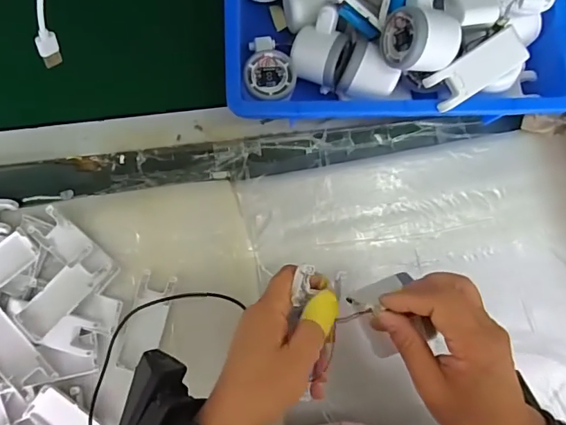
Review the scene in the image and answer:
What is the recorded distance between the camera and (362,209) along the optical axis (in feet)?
1.79

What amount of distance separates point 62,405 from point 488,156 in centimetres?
53.4

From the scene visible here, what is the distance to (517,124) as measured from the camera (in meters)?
0.56

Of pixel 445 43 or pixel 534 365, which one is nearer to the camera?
pixel 445 43

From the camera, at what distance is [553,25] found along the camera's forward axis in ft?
1.73

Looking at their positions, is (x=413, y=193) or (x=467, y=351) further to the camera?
(x=413, y=193)

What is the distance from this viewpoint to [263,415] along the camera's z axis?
324 millimetres

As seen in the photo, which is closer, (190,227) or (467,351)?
(467,351)

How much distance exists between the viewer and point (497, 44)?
1.548 ft

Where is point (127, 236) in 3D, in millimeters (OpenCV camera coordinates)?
(-171, 26, 502)

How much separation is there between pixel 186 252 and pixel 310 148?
7.47 inches

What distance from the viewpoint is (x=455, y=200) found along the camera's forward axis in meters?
0.55

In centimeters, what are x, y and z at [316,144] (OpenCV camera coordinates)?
(3.7, -8.1, 55.7)

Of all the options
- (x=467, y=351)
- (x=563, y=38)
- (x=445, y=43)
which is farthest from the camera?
(x=563, y=38)

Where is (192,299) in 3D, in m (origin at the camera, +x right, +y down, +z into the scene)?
(-0.098, 0.092, 0.501)

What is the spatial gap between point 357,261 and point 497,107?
0.717ft

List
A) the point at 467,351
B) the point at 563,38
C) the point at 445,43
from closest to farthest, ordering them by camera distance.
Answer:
1. the point at 467,351
2. the point at 445,43
3. the point at 563,38

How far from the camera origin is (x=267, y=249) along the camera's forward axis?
533mm

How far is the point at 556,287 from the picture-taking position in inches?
21.82

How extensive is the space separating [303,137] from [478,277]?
24.9 cm

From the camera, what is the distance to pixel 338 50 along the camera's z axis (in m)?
0.50

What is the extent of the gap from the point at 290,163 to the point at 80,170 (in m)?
0.24

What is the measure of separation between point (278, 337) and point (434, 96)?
1.201ft
